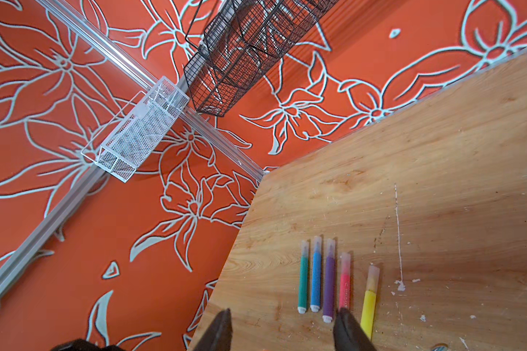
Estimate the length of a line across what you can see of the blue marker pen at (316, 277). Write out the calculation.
Real size ≈ 13.4 cm
Edge pixels: (315, 311), (318, 236)
Size in pixels = √((318 - 315)² + (311 - 236)²) = 75 px
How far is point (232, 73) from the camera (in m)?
0.644
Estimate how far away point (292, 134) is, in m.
0.764
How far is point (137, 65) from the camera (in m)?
0.753
